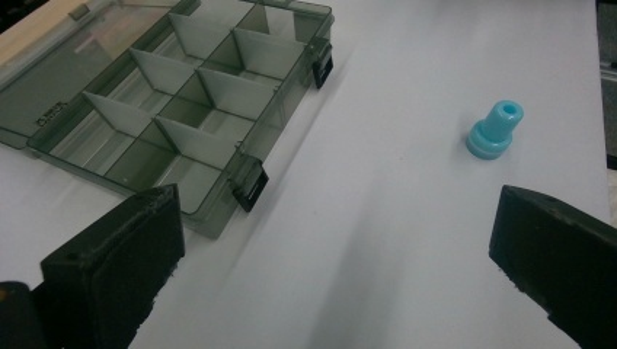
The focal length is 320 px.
the camera and the surface at (170, 131) more than 500 millimeters apart? Yes or no?
No

the camera and the surface at (544, 253) more than 40 millimeters apart? Yes or no?
Yes

the camera and the surface at (399, 53) more than 600 millimeters apart? Yes or no?
No

the camera and the surface at (498, 146) more than 400 millimeters apart? Yes or no?
No

the camera and the surface at (235, 92) more than 500 millimeters apart? Yes or no?
No

the camera and the surface at (172, 207) more than 200 millimeters apart? Yes or no?
No

